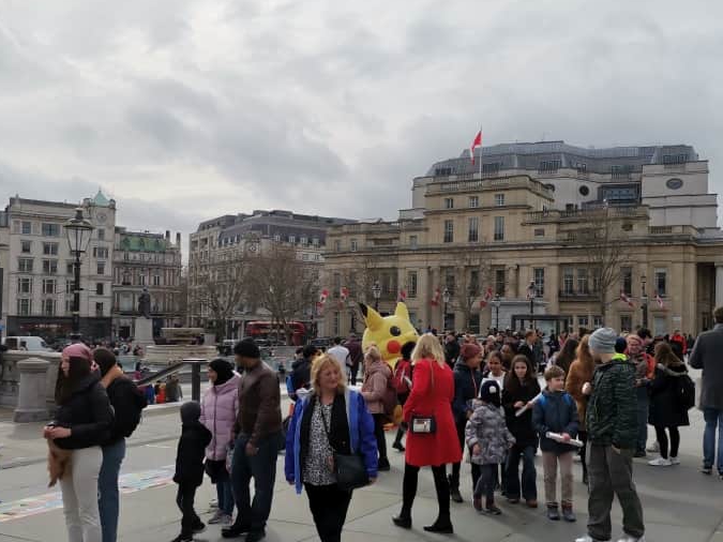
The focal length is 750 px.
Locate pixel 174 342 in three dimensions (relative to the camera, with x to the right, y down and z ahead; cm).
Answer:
(-919, 353, 3732)

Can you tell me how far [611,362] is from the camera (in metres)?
6.63

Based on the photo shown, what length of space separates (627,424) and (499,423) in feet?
5.65

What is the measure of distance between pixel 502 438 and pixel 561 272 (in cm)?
7004

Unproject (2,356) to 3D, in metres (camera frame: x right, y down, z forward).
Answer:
(-8.56, 2.05, 18.34)

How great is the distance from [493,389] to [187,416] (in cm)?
311

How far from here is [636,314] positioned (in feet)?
231

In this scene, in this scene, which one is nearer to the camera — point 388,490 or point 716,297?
point 388,490

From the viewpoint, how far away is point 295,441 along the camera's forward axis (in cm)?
571

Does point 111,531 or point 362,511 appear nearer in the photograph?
point 111,531

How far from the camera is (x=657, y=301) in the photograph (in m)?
67.6

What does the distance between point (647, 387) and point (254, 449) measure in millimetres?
5978

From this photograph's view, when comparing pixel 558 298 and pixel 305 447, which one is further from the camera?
pixel 558 298

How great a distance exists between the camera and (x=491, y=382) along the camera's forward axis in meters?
7.87

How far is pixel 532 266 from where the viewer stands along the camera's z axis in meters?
75.7

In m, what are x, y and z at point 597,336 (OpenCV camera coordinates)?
(2.14, 0.60, 6.72)

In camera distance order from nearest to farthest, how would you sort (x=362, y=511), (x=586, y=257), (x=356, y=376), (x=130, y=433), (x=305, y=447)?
(x=305, y=447) < (x=130, y=433) < (x=362, y=511) < (x=356, y=376) < (x=586, y=257)

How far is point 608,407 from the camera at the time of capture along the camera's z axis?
253 inches

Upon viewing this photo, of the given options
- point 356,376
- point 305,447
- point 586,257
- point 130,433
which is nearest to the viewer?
point 305,447

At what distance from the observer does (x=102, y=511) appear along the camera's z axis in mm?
6613

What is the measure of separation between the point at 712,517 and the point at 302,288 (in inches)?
2826

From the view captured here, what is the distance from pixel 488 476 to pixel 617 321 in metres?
67.9

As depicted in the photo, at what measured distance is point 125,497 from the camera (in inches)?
347
